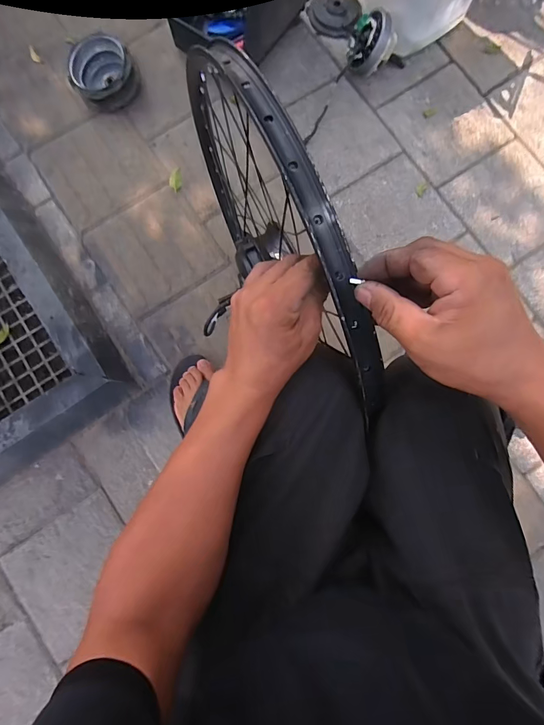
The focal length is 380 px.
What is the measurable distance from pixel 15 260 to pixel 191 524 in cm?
77.5

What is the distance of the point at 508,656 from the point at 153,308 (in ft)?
2.619

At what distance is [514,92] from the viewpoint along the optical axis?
0.907 meters

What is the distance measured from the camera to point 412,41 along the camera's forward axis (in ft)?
2.901

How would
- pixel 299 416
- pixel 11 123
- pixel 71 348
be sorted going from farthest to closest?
pixel 11 123
pixel 71 348
pixel 299 416

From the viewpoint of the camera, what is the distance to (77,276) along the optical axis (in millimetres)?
854

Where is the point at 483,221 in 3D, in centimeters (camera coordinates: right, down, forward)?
(48.4, -32.3, 87.6)

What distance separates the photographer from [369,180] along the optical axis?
898mm

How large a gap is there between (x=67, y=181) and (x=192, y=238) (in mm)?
320

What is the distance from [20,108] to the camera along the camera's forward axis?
0.886 m

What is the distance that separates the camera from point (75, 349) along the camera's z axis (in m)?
0.797

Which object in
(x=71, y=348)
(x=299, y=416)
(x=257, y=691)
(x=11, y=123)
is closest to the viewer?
(x=257, y=691)

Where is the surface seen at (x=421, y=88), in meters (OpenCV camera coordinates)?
(0.353, -0.649, 0.907)

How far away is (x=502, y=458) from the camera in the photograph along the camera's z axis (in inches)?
14.41

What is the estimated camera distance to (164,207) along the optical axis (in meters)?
0.882

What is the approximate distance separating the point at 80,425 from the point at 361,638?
0.706 meters

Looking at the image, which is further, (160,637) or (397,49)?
(397,49)

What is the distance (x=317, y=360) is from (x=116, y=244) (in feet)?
2.238

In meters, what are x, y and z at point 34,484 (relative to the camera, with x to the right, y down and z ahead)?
(-0.499, 0.257, 0.803)

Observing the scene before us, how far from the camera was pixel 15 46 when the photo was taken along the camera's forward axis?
92.6 cm

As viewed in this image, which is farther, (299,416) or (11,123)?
(11,123)

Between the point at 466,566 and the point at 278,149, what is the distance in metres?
0.385

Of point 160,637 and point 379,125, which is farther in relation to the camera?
point 379,125
